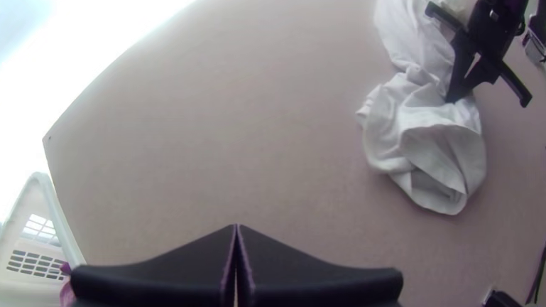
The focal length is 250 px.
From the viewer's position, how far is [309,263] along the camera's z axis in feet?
0.192

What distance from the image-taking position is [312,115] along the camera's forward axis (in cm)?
26.6

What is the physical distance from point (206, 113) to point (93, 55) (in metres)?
0.383

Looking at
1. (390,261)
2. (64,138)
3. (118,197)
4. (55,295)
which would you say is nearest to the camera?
(390,261)

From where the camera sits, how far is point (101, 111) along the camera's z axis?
0.308 meters

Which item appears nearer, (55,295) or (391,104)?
(391,104)

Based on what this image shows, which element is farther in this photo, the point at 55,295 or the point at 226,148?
the point at 55,295

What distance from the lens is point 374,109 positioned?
0.251 m

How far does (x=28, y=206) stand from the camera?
257mm

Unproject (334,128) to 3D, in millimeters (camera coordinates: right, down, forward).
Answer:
(67, -27, 257)

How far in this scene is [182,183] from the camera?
0.244 meters

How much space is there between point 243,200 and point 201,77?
0.178m

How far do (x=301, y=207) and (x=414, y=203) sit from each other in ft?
0.387

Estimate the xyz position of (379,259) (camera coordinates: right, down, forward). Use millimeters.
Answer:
(102, 95, 197)

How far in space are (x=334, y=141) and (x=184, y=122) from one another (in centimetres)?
17.3

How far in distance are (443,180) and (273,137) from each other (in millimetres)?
192

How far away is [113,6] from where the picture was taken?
14.83 inches

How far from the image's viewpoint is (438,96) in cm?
25.2

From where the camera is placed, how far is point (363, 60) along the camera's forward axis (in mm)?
296

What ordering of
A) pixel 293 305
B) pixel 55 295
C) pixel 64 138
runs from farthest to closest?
pixel 55 295, pixel 64 138, pixel 293 305

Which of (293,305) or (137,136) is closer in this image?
(293,305)

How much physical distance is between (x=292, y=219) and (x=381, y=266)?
0.098 meters

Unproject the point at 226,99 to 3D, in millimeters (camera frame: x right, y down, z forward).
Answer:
(-54, -66, 286)
